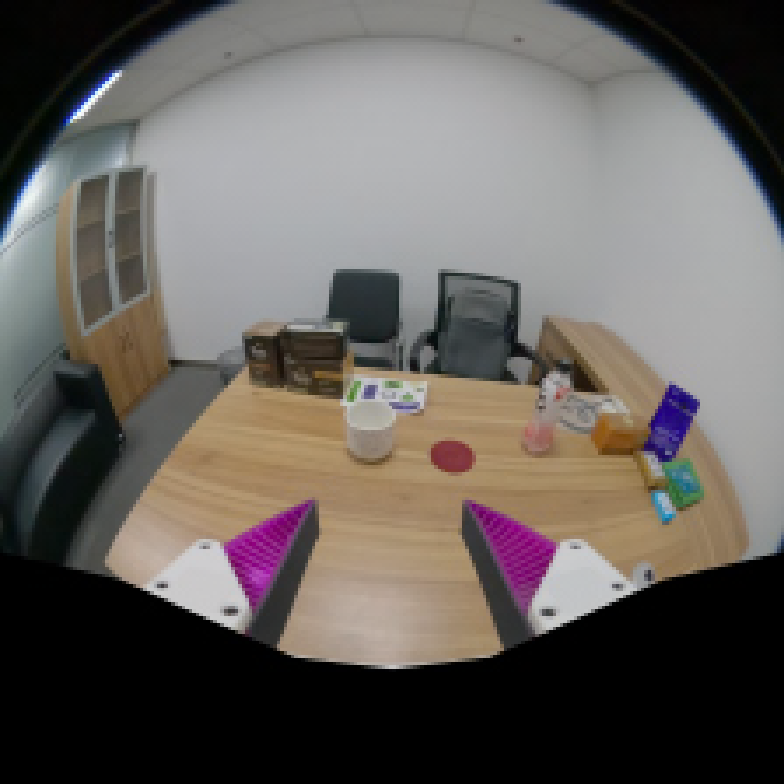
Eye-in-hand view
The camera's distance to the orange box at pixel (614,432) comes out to 54.6cm.
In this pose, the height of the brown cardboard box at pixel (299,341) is 17.2cm.
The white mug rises 8.9cm from the table.
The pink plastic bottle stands 20.4cm high.
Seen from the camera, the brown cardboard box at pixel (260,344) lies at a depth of 67.7cm.
